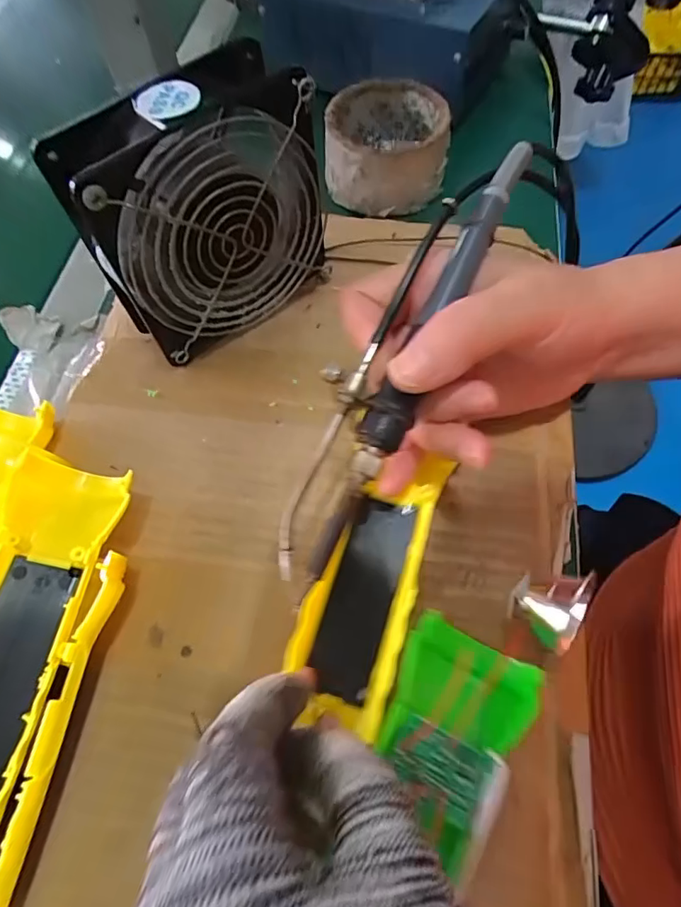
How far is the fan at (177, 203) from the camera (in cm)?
27.3
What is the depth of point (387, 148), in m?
0.34
